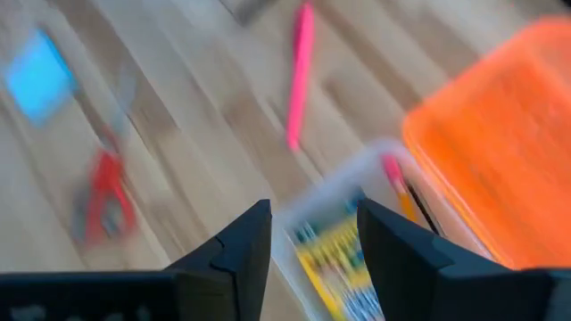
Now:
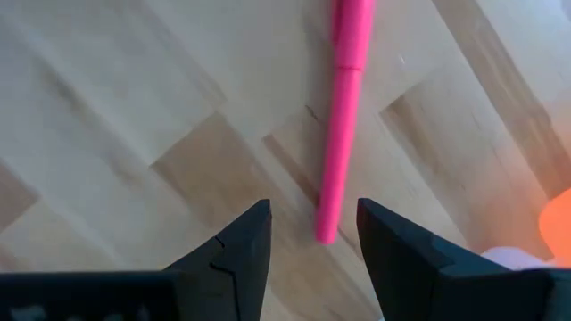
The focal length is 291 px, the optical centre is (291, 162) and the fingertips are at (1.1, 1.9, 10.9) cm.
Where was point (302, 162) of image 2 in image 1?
[282, 110]
